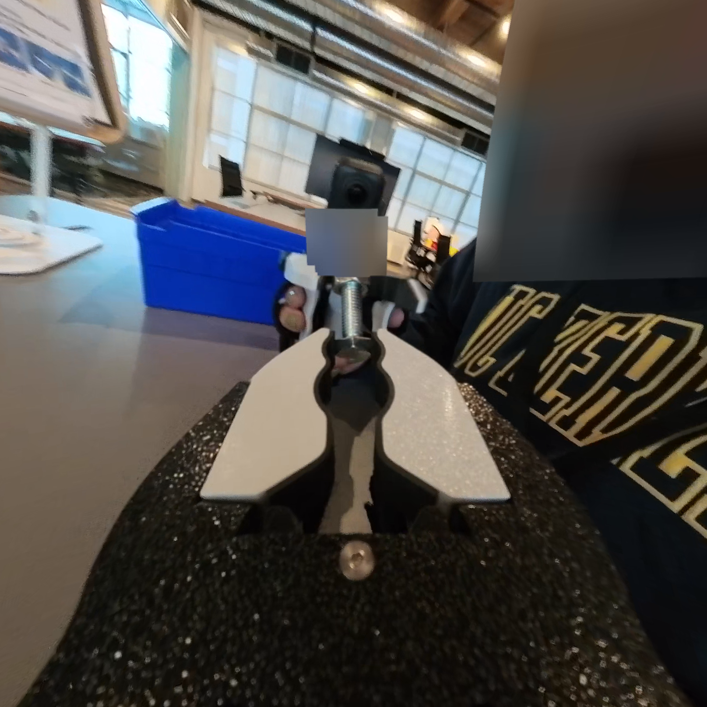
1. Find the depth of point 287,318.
0.207 metres
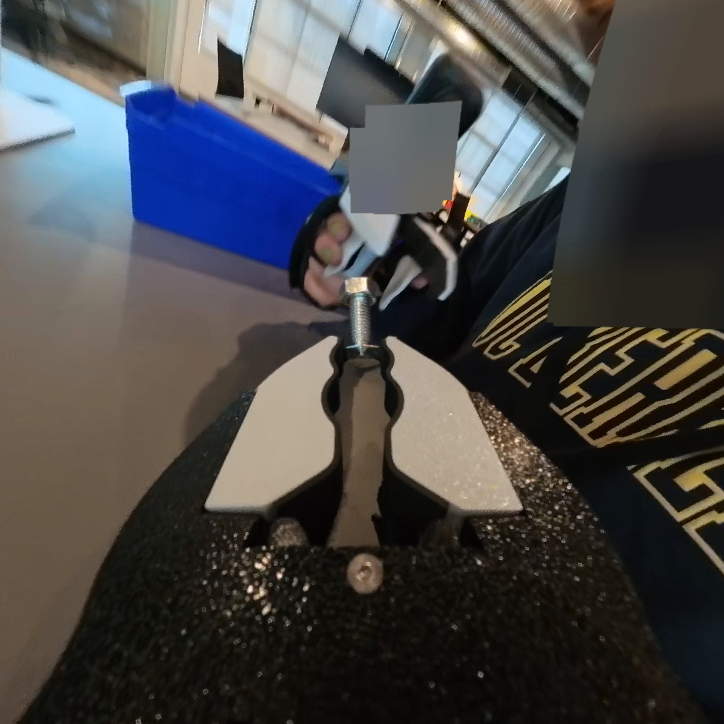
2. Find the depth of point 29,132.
0.331 metres
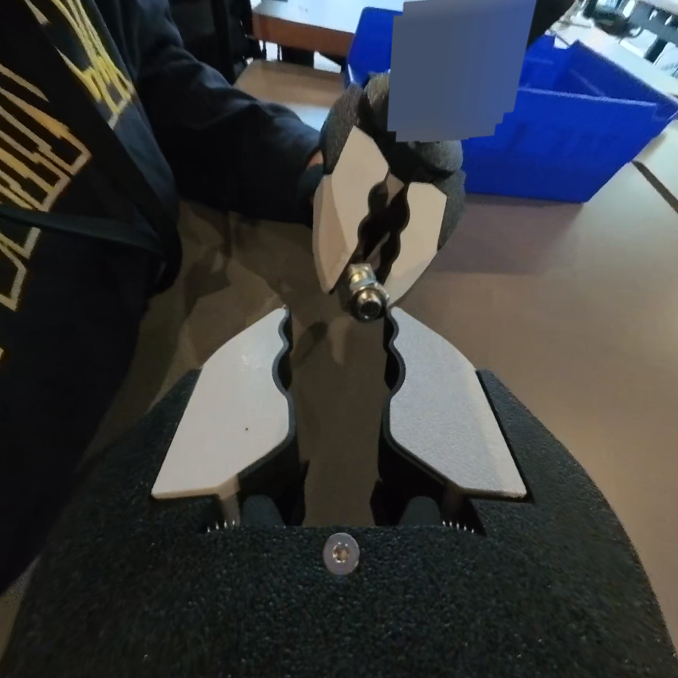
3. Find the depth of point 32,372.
0.118 metres
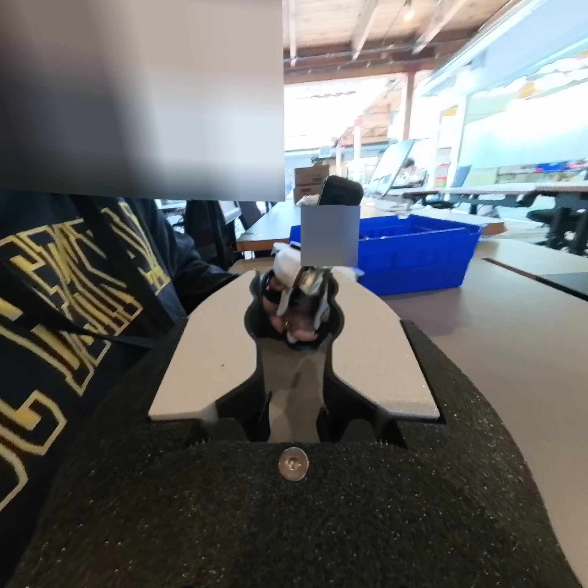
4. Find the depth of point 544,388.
0.220 metres
